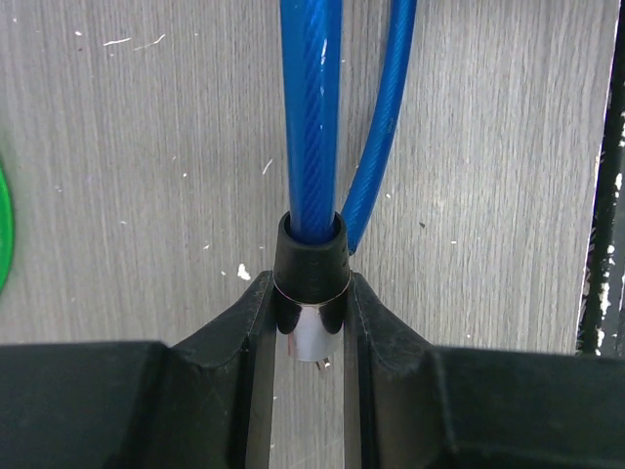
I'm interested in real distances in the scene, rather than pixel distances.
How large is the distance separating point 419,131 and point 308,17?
0.473 feet

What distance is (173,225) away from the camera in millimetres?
234

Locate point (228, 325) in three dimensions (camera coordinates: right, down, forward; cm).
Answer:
(-2.0, 2.1, 9.1)

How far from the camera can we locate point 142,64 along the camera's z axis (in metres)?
0.221

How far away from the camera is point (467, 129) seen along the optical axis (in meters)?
0.203

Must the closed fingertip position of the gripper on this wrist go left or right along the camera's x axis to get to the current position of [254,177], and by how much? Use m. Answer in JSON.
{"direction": "left", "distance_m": 0.032}

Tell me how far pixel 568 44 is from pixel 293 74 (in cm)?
18.1

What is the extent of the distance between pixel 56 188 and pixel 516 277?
0.927 feet

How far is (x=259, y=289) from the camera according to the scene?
0.120 m

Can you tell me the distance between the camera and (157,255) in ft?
0.783

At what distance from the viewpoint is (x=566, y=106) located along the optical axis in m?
0.194

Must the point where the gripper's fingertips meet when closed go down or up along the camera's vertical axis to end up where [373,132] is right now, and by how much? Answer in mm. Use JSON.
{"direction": "up", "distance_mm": 64}

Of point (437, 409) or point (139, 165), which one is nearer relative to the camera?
point (437, 409)

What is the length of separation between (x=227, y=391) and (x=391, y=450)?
3.0 cm

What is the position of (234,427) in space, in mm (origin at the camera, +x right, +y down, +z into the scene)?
(-13, 32, 64)

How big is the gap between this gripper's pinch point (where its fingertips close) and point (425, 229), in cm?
9.4

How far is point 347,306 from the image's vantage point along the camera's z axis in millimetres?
120

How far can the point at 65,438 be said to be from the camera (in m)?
0.030

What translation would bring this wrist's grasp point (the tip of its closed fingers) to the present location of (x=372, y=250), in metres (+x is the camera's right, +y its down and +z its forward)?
(0.036, -0.009, 0.070)

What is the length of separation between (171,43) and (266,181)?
0.312 ft

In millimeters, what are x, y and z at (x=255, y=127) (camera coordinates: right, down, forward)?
(-33, -62, 218)

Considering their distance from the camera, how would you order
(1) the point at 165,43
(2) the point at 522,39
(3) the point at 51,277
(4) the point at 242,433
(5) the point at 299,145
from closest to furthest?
(4) the point at 242,433 < (5) the point at 299,145 < (2) the point at 522,39 < (1) the point at 165,43 < (3) the point at 51,277

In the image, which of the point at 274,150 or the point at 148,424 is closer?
the point at 148,424

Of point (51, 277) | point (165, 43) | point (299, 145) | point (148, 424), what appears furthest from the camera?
point (51, 277)

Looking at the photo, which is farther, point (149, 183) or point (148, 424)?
point (149, 183)

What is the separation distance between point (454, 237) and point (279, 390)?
0.465 feet

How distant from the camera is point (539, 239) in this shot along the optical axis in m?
0.206
